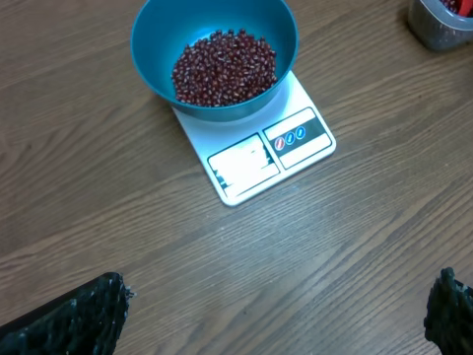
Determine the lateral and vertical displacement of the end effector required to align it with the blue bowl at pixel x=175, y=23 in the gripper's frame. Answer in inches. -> left 5; up 3
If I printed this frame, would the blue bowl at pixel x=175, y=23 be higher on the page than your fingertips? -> yes
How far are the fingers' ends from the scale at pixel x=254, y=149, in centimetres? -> 29
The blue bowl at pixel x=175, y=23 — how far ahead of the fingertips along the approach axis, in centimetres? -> 33
